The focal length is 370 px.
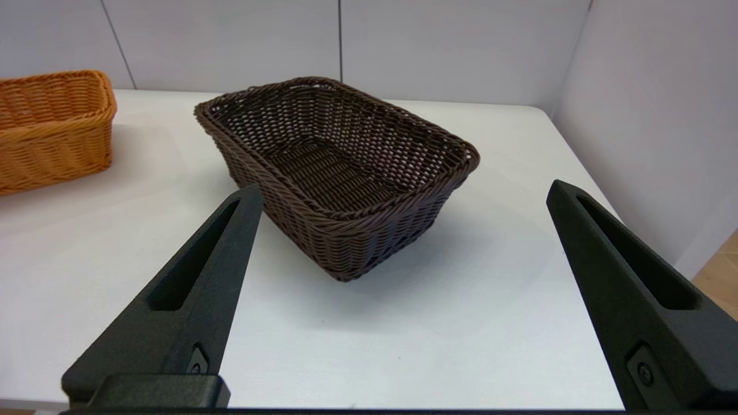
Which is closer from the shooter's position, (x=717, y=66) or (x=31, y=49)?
(x=717, y=66)

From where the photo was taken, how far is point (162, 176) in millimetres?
538

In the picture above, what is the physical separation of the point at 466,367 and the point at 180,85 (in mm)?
760

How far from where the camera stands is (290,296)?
371 mm

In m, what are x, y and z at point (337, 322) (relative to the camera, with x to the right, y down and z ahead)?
(-0.031, 0.108, 0.349)

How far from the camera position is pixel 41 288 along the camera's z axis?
379 mm

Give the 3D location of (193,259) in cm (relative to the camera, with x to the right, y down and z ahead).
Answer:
(-4.4, 1.3, 9.2)

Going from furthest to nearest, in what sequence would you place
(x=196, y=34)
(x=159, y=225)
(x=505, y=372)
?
(x=196, y=34) > (x=159, y=225) > (x=505, y=372)

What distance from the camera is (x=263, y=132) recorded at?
0.532 metres

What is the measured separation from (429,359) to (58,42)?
2.948 ft

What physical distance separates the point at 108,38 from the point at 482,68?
0.719 m

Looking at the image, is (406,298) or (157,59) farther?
(157,59)

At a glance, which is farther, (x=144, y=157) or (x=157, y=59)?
(x=157, y=59)

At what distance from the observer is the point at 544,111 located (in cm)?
74.4

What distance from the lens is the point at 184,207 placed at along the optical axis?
1.585 feet

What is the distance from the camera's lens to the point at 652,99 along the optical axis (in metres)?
0.483

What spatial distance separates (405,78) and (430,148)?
1.147 feet

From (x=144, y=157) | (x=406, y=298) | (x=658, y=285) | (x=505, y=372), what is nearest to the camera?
(x=658, y=285)

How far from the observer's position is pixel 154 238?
1.433 ft

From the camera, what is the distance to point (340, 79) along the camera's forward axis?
734 mm

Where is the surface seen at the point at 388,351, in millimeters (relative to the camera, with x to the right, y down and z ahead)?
(16, 126, 324)

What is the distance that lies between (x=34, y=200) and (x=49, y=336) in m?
0.256

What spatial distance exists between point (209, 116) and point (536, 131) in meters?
0.517
